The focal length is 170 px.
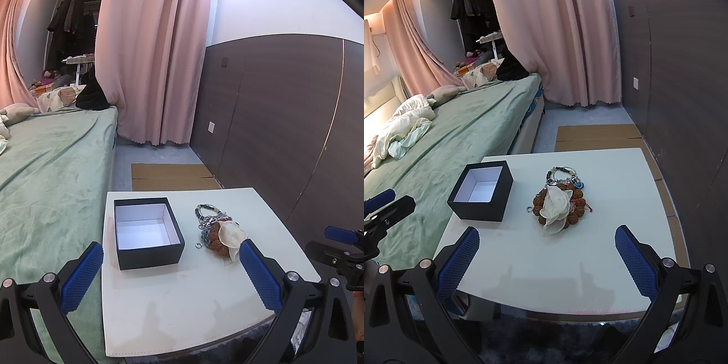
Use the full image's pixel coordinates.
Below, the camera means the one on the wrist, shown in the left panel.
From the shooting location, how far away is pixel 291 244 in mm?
348

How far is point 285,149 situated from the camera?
30.01 inches

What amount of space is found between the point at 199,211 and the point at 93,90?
58.87 inches

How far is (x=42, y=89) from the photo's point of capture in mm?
1152

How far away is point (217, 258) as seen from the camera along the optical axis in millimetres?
305

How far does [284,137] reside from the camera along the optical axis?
0.761 meters

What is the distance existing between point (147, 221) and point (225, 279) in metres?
0.199

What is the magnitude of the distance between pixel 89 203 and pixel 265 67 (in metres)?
1.144

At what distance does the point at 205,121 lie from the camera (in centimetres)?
159.7

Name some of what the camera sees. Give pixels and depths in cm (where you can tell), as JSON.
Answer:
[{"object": "white table", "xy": [185, 307], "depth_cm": 21.2}, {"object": "dark wall panel", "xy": [297, 126], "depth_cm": 67.1}, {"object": "small metal ring", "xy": [198, 246]}, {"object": "open black box", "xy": [146, 232], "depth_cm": 32.8}, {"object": "green blanket", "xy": [31, 196], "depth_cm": 33.2}]

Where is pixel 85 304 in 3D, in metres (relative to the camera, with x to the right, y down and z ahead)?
(-0.144, 0.184, 0.180)

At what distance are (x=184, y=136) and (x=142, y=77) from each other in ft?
2.561

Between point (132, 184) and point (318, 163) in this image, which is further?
point (132, 184)

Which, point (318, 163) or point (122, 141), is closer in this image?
point (318, 163)

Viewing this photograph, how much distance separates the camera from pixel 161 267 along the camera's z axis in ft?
0.887

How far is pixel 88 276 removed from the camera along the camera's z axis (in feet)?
0.247

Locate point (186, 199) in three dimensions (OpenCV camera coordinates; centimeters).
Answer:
(1.4, 4.5, 44.7)

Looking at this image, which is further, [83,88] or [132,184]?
[83,88]
